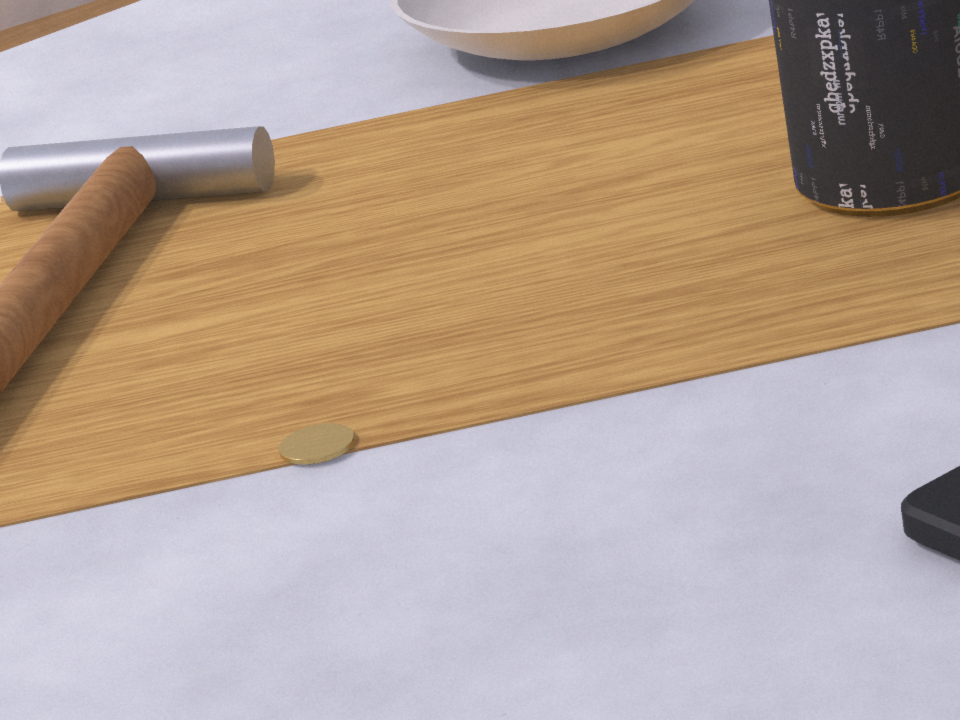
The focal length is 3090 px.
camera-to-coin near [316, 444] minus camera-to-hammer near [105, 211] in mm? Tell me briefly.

Roughly -178mm.

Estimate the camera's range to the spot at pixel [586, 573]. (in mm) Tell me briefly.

Looks like 920mm.

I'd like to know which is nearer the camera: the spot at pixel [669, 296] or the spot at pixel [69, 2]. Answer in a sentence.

I'd say the spot at pixel [669, 296].

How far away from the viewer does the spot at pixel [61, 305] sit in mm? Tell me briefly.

Approximately 1151mm.

